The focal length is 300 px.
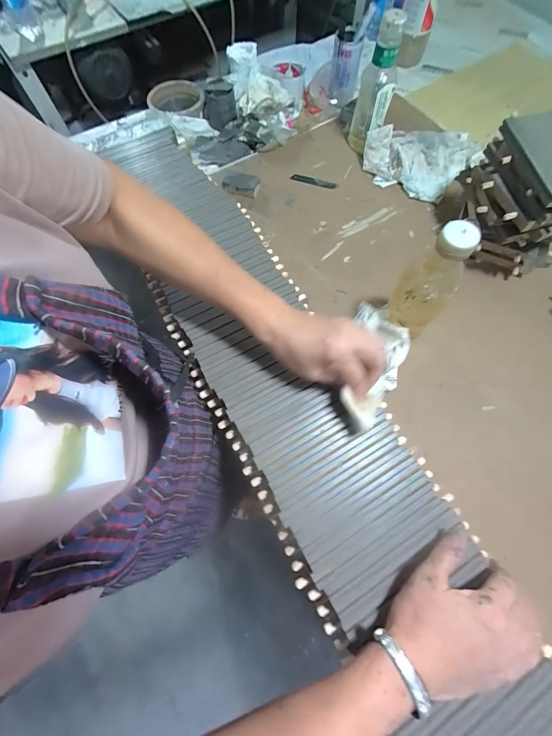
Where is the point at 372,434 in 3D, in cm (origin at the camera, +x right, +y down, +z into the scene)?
(10.8, 7.4, 33.7)

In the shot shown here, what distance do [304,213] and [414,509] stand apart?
1.796ft

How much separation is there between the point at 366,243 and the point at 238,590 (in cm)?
128.6

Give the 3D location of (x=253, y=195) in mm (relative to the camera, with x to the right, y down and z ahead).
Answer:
(-46, -351, 614)

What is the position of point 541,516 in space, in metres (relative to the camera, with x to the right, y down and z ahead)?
(0.403, 0.225, 0.455)

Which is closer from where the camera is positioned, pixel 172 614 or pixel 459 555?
pixel 459 555

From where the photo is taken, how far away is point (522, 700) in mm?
259

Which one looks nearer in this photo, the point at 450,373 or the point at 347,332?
the point at 347,332

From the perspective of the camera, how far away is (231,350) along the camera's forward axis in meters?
0.375

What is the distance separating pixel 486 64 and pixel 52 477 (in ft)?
3.861

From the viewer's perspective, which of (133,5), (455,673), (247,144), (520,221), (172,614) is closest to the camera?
(455,673)

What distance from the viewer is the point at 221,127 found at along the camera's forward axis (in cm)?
71.4

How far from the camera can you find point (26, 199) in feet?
0.690

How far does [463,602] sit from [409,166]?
27.79 inches

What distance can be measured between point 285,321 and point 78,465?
0.208 m

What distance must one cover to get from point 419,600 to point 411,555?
0.147 ft

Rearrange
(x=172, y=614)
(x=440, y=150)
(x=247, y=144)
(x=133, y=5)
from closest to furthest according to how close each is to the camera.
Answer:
(x=440, y=150), (x=247, y=144), (x=133, y=5), (x=172, y=614)

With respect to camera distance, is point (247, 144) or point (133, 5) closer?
point (247, 144)

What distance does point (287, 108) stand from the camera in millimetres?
665

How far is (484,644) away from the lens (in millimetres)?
234

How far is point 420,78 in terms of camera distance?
2.545 ft

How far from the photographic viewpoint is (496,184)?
44.7 cm

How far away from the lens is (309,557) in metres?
0.295
